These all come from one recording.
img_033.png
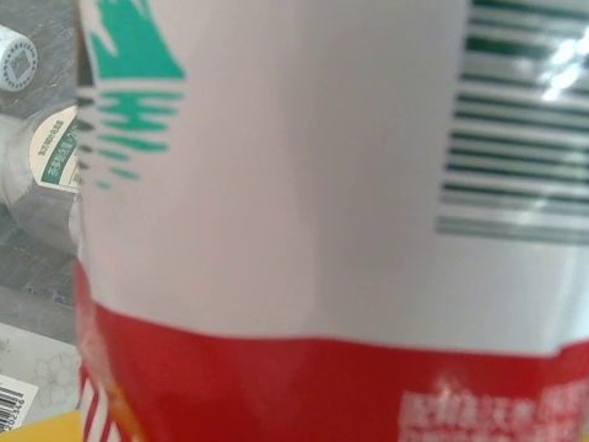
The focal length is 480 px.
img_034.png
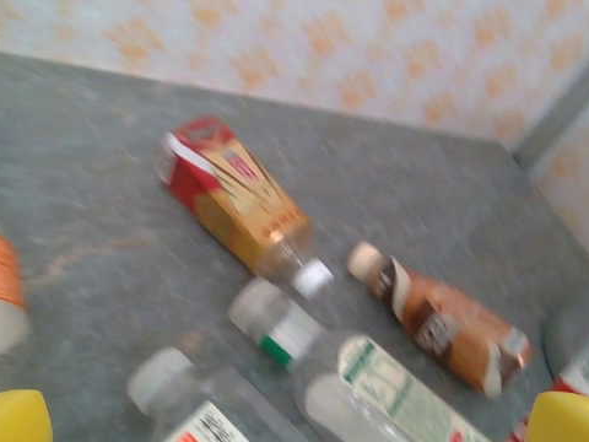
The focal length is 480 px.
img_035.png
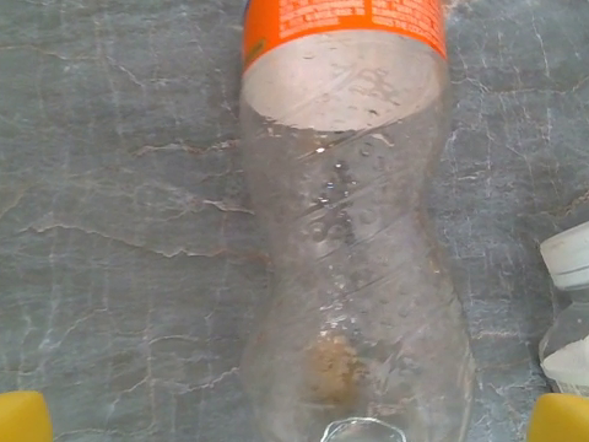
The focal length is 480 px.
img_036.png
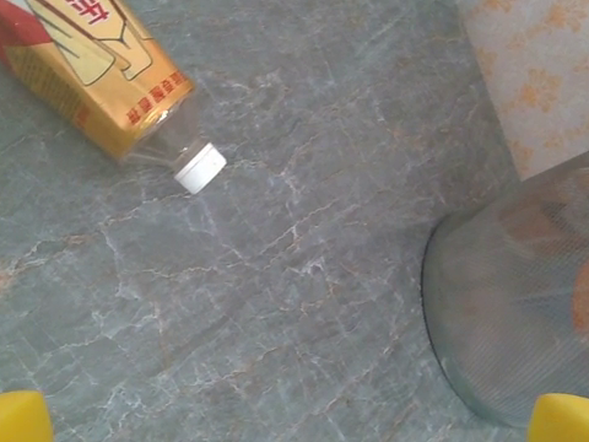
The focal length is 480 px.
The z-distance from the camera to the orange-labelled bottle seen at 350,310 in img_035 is 0.132 meters.
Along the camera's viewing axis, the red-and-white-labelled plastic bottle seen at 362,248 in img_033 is 0.047 meters out.
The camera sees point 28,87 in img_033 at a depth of 0.279 meters.
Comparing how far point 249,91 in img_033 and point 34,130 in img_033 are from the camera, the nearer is point 249,91 in img_033.
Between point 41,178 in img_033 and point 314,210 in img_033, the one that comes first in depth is point 314,210 in img_033.
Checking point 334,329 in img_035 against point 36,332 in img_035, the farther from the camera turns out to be point 36,332 in img_035.
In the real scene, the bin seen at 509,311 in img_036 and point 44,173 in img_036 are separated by 0.339 meters, point to point.
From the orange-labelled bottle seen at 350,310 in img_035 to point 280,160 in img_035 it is 0.048 meters.
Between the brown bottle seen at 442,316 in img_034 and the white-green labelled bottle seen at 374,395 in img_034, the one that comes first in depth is the white-green labelled bottle.
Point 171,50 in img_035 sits 0.202 meters from the camera.
